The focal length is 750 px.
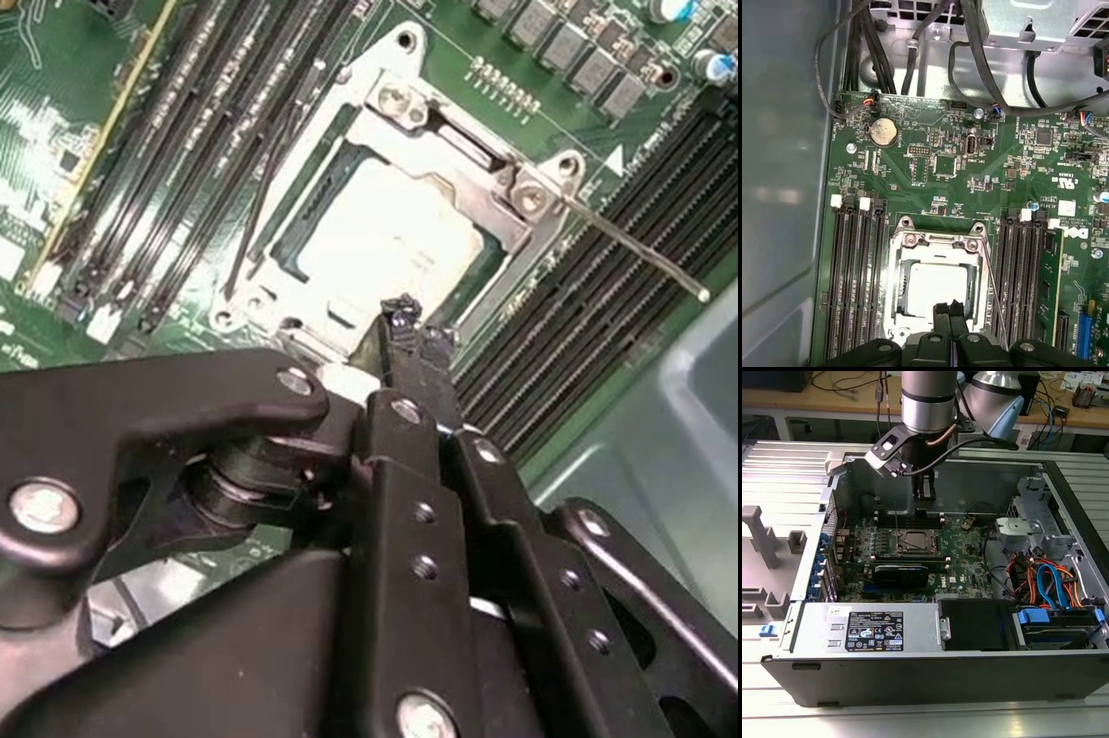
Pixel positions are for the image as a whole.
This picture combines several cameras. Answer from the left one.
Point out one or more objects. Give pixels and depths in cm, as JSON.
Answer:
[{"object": "chip", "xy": [376, 240], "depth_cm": 21.1}]

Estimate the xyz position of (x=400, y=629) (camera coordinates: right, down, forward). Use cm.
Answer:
(0.3, 2.5, 7.2)

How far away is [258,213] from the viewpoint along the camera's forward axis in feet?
0.70

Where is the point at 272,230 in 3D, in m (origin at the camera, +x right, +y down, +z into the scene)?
(-0.028, -0.039, 0.214)

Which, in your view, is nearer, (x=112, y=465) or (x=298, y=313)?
(x=112, y=465)

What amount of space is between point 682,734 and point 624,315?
0.482ft

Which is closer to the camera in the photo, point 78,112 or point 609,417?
point 78,112

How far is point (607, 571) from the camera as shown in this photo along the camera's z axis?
11.1 cm

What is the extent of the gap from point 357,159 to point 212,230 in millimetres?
47

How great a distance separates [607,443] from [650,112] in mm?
99

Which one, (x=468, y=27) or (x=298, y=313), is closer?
(x=468, y=27)

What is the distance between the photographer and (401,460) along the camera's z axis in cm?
10.8

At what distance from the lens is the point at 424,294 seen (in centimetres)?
21.8

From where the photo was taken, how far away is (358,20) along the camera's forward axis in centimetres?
19.2

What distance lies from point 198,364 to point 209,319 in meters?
0.13

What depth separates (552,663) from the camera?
81 millimetres

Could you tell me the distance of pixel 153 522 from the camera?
0.330 feet

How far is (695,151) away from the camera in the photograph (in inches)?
8.18
